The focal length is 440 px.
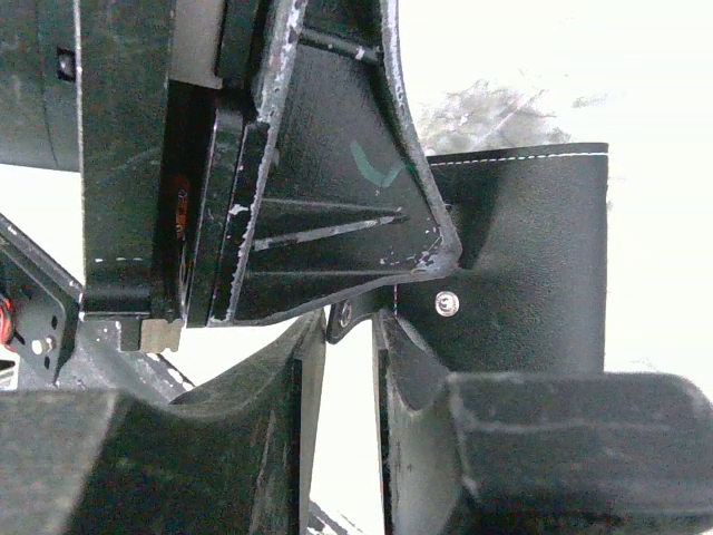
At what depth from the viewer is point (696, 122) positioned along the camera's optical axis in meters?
0.13

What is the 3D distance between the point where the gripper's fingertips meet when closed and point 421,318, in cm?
2.7

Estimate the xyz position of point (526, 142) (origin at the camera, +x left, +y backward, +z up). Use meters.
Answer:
(-0.058, -0.156, 0.044)

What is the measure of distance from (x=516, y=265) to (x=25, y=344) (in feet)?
1.14

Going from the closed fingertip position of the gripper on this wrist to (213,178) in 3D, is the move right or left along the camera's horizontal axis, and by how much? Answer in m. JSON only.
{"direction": "left", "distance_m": 0.023}

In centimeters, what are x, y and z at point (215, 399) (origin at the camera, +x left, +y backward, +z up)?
(2.5, -7.3, -2.3)

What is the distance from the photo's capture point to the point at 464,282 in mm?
153

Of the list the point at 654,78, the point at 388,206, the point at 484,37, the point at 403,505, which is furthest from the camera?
the point at 484,37

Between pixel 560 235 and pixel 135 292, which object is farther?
pixel 560 235

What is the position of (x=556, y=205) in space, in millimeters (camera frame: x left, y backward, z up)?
(-60, -137, 18)

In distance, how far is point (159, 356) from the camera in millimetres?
264

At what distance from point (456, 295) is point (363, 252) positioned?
5.0 cm

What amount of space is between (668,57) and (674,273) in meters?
0.07

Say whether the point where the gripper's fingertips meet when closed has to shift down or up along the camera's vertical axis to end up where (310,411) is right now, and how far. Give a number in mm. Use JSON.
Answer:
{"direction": "down", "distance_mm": 22}

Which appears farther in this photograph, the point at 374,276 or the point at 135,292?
the point at 374,276

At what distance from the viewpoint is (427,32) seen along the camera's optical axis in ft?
0.54

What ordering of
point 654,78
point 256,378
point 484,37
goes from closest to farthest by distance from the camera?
point 256,378, point 654,78, point 484,37

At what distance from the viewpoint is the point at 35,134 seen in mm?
68

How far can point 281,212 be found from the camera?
0.321 ft

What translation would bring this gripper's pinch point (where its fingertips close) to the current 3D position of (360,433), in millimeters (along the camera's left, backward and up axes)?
(-1, -57, -63)

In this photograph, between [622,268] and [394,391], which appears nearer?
[394,391]

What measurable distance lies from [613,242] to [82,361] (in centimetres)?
32.7

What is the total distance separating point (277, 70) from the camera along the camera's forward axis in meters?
0.07

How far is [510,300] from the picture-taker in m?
0.15

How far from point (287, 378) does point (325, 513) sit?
169 mm

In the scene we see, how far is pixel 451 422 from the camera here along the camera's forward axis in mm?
34

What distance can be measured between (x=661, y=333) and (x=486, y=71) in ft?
0.36
